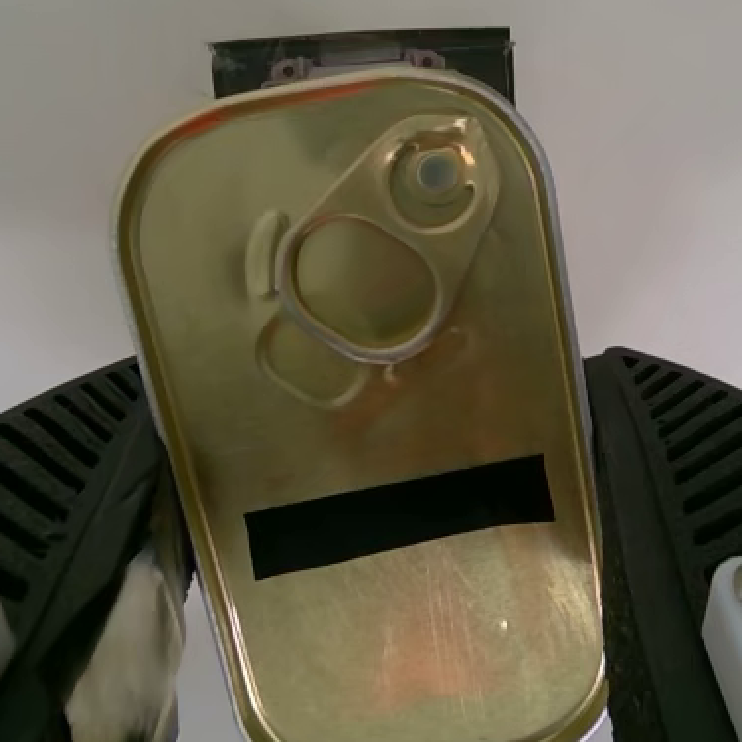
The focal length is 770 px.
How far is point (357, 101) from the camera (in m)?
0.096
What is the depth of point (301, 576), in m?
0.104
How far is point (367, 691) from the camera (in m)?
0.106
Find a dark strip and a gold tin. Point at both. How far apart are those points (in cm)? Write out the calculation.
Dark strip: at (331, 529), depth ≈ 10.3 cm
Gold tin: at (341, 256), depth ≈ 9.8 cm
Difference across the image ≈ 3.6 cm
Depth difference = 10.3 - 9.8 = 0.5 cm
Distance = √(difference across the image² + depth difference²) = √(3.6² + 0.5²) = 3.6 cm
